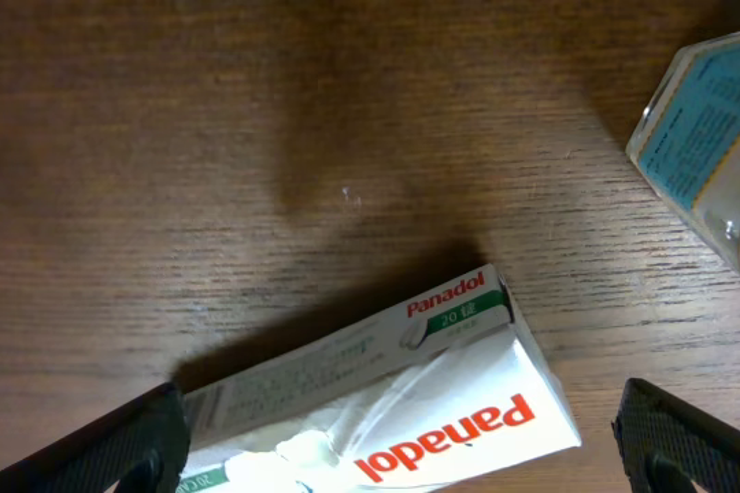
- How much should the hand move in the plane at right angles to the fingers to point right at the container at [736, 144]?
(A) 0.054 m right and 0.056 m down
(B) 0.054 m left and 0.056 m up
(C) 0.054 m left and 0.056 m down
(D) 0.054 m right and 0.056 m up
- D
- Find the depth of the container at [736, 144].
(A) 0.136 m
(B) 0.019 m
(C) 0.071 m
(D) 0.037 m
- C
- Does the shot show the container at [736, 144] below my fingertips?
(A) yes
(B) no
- B
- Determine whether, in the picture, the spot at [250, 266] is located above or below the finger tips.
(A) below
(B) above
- B
